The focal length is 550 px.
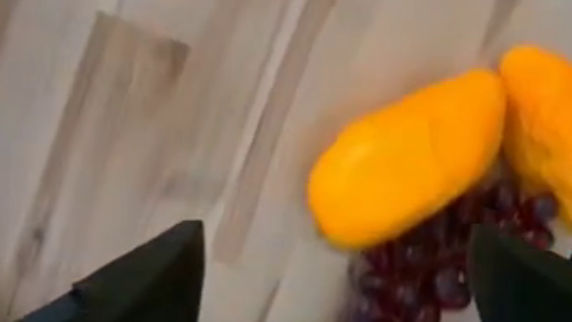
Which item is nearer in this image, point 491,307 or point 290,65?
point 491,307

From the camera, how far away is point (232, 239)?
0.29 m

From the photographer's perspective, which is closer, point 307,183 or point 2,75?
point 2,75

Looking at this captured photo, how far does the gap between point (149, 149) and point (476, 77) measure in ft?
0.54

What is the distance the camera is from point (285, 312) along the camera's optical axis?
0.31 metres

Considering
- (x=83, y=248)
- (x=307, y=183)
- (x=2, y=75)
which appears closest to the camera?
(x=2, y=75)

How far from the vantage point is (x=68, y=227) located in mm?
264

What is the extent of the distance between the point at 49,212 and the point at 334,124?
0.15 m

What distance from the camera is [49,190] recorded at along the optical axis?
0.847 ft

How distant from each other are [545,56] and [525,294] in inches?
8.84

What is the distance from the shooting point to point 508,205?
0.970 feet

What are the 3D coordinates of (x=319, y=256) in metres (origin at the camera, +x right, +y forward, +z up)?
(0.018, 0.305, -0.053)

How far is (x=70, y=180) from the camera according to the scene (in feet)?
0.85

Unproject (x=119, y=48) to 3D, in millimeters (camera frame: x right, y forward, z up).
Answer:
(-76, 252, 52)

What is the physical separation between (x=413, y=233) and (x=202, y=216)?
0.368 ft

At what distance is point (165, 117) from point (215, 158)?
3.2 centimetres

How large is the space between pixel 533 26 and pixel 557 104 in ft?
0.21

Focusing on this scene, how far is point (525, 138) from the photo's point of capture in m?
0.28

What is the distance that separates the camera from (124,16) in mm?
250

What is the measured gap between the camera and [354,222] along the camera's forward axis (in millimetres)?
254

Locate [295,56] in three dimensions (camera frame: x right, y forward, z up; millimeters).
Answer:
(5, 276, 53)

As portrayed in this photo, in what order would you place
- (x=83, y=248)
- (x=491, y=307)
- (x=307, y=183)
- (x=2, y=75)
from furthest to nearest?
(x=307, y=183) → (x=83, y=248) → (x=2, y=75) → (x=491, y=307)

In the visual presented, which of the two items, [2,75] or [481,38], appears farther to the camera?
[481,38]
